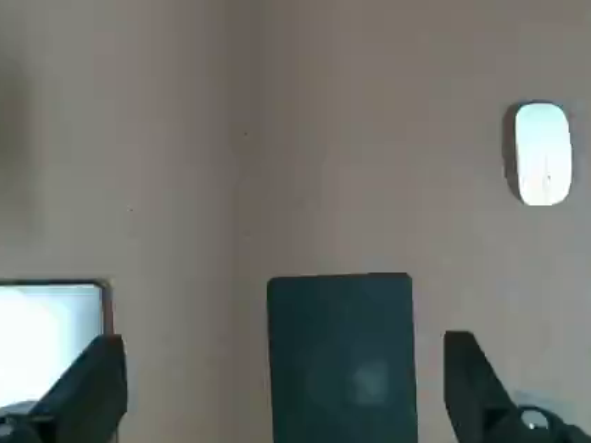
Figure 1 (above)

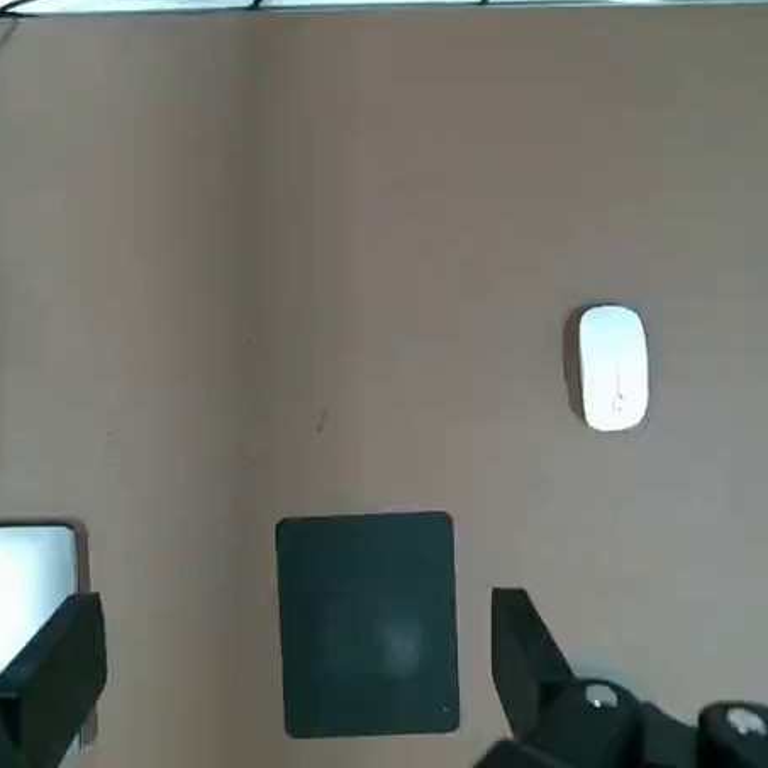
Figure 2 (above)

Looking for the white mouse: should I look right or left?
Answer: right
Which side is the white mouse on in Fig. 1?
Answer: right
